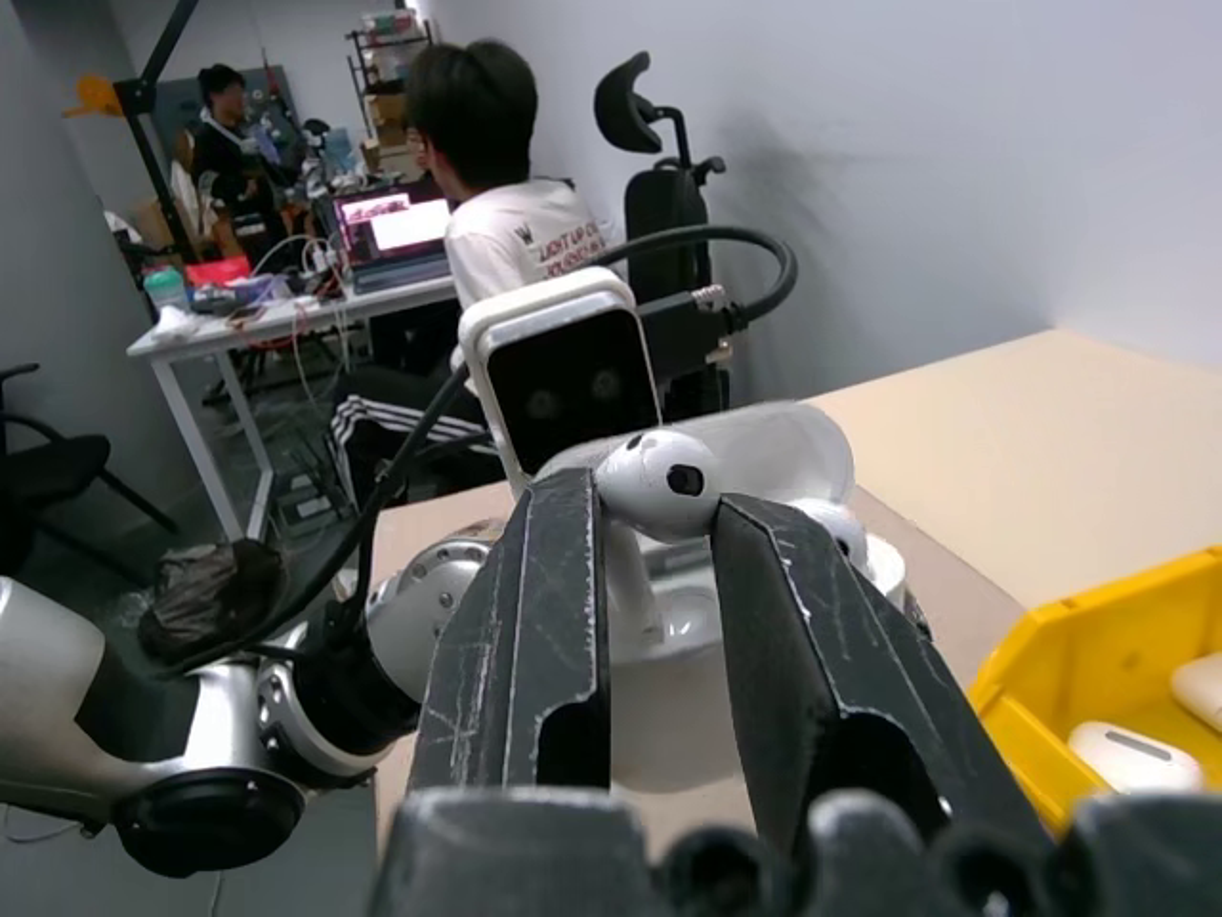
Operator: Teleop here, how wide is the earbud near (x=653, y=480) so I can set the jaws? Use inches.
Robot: 0.6 in
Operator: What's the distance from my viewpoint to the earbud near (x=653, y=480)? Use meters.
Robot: 0.096 m
